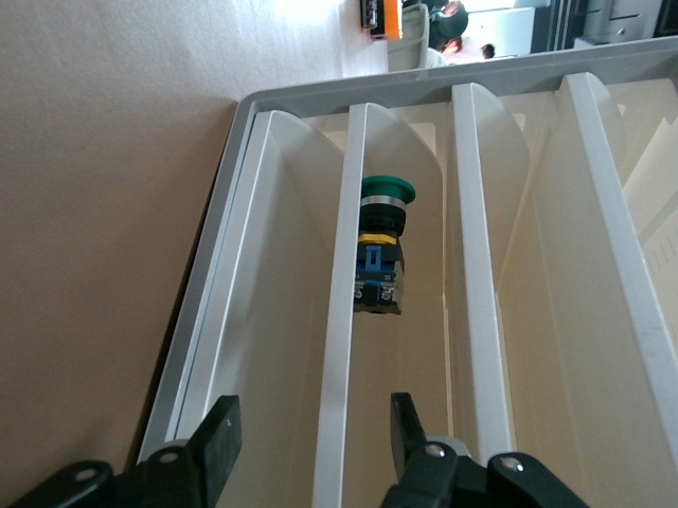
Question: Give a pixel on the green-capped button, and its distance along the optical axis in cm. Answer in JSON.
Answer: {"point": [380, 246], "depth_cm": 23.2}

